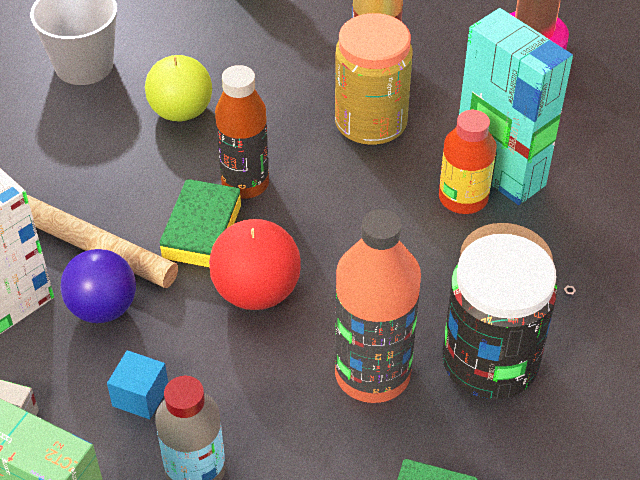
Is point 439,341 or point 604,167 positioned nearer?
point 439,341

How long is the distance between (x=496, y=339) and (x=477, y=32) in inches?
11.69

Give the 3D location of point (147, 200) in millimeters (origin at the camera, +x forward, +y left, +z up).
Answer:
(1211, 171, 39)

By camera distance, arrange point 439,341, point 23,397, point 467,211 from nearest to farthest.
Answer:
point 23,397 → point 439,341 → point 467,211

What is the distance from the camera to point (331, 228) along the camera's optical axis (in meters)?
1.19

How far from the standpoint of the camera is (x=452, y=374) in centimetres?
106.0

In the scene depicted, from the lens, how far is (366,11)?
4.125ft

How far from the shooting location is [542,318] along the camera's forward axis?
3.221 ft

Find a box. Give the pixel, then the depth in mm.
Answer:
(516, 98), 1120 mm

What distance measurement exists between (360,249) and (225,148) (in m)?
0.27

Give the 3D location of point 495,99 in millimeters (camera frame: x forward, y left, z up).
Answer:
(1145, -164, 132)

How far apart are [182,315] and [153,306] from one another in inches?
1.15

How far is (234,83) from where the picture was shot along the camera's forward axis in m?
1.11

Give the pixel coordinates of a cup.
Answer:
(82, 51)

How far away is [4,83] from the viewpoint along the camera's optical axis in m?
1.32

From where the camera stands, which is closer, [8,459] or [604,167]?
[8,459]

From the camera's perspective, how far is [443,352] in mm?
1072

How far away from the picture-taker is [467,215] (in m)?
1.20

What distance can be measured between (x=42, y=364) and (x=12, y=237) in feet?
0.40
